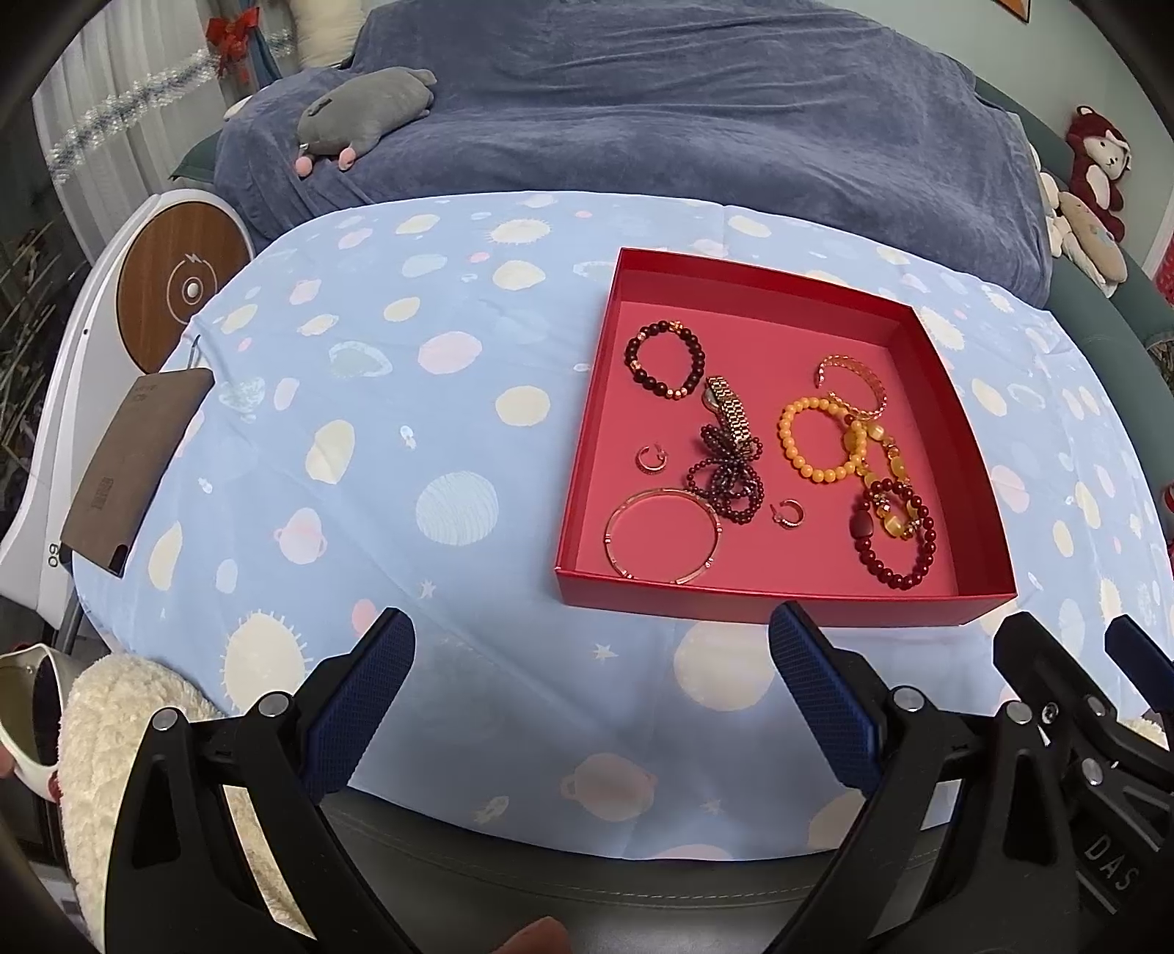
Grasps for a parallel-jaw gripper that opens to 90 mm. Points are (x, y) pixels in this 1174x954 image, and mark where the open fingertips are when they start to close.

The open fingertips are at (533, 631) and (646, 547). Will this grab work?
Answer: Yes

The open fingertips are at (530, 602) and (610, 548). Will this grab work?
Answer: Yes

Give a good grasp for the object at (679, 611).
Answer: [[572, 626], [638, 565]]

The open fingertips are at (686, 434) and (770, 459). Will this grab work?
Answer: Yes

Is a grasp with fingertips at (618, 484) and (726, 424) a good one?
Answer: No

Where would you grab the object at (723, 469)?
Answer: [[680, 432], [776, 455]]

